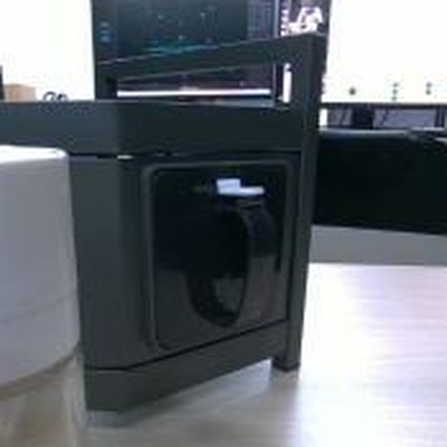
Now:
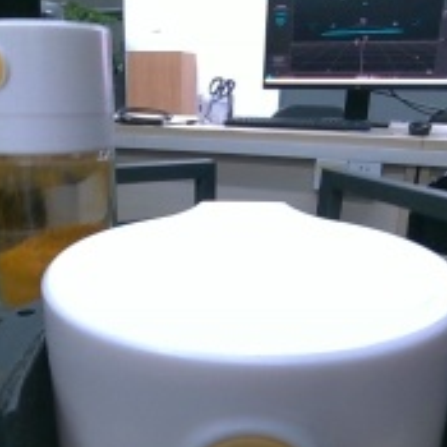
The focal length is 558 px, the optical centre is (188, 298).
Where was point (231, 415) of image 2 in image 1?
moved
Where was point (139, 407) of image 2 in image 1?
moved
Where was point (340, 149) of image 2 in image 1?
hidden
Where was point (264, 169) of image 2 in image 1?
hidden
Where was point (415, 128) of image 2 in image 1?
hidden
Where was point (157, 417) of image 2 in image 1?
moved
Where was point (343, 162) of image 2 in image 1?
hidden
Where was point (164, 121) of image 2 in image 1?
out of view
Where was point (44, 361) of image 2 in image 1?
on the gripper
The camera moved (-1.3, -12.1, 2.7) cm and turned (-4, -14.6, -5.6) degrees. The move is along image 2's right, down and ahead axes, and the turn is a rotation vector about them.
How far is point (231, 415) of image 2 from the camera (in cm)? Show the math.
Same point in image 1: it moved, so can't triangulate
Depth by eye ≈ 6.0 cm
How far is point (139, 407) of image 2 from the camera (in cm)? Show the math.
Same point in image 1: it moved, so can't triangulate
Depth by eye ≈ 6.4 cm
